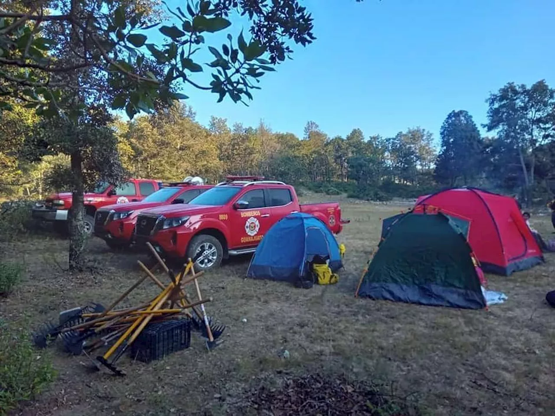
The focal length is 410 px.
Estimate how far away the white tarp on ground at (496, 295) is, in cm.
591.8
